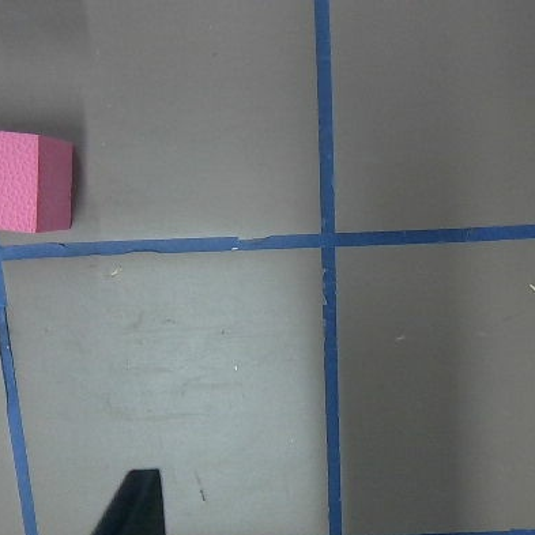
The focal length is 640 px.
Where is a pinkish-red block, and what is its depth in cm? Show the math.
Pixel: (2, 179)
Edges: (1, 231), (9, 130)
Size in pixels = √((9 - 1)² + (231 - 130)²) = 101 px
Actual size ≈ 6.0 cm
Depth = focal length × actual size / size in pixels = 640 × 6.0 / 101 = 38.0 cm
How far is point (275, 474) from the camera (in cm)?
49.1
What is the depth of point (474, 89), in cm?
43.0
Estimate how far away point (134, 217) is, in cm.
44.9
